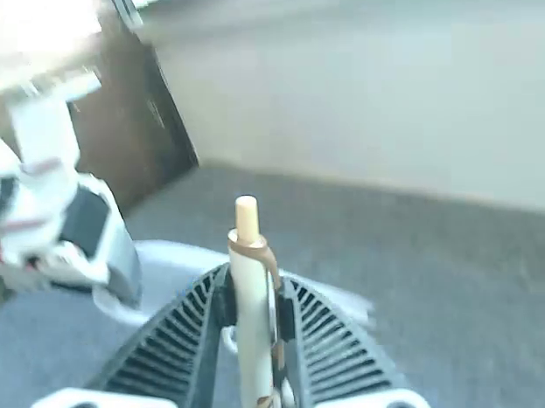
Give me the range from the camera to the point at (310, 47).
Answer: about 49.8 cm
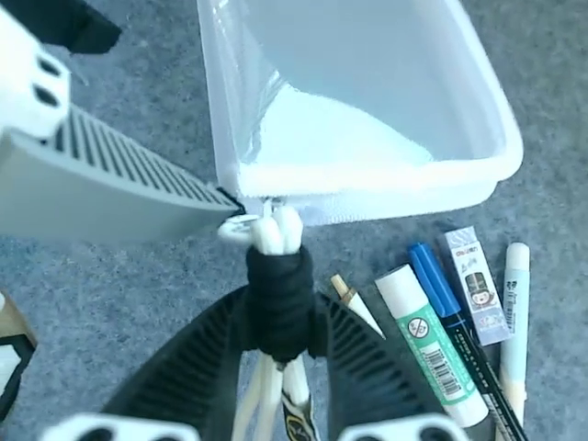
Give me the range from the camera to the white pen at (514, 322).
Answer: about 21.4 cm
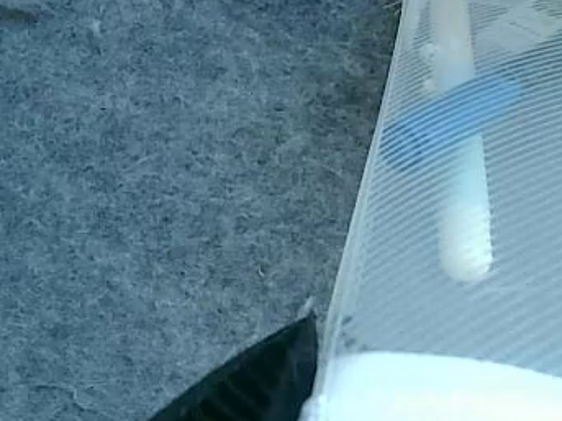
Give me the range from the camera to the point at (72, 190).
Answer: about 27.8 cm
